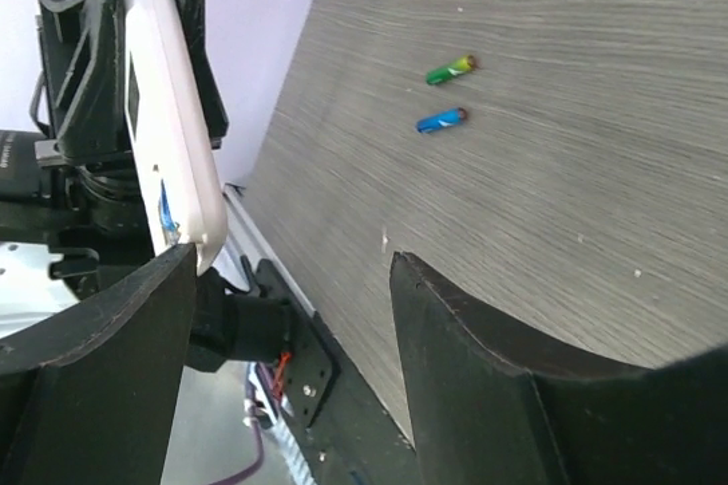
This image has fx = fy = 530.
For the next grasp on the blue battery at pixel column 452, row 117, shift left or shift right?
right
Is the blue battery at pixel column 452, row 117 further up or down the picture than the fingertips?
up
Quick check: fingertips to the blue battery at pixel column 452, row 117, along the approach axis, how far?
196 millimeters
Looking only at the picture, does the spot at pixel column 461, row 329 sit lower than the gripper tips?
yes
